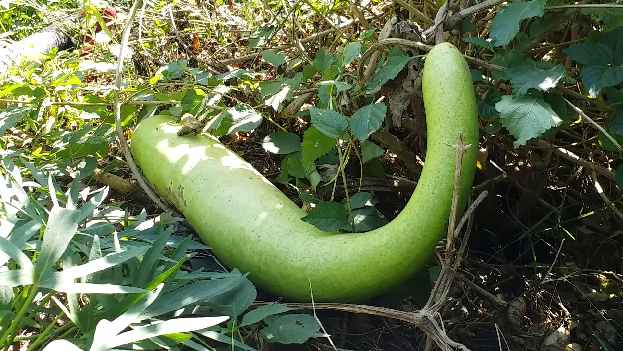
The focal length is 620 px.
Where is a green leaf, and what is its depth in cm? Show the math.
Location: (190, 295)
Edge pixels: (138, 317), (244, 275)
Size in the image = √((244 - 138)² + (317 - 275)²) = 114 px
Real size ≈ 11.4 cm
Depth = focal length × real size / size in the image = 620 × 11.4 / 114 = 62.0 cm
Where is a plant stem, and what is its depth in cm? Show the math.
Location: (346, 184)
Edge pixels: (337, 138), (353, 231)
Size in the image = √((353 - 337)² + (231 - 138)²) = 94 px
Real size ≈ 11.6 cm
Depth = focal length × real size / size in the image = 620 × 11.6 / 94 = 76.5 cm
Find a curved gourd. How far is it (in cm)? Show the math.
Location: (278, 223)
Edge pixels: (186, 218), (473, 178)
Size in the image = √((473 - 186)² + (218 - 178)²) = 290 px
Real size ≈ 36.0 cm
Depth = focal length × real size / size in the image = 620 × 36.0 / 290 = 77.0 cm
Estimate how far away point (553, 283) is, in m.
0.85
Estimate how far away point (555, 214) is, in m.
0.92
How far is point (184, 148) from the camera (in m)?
0.95
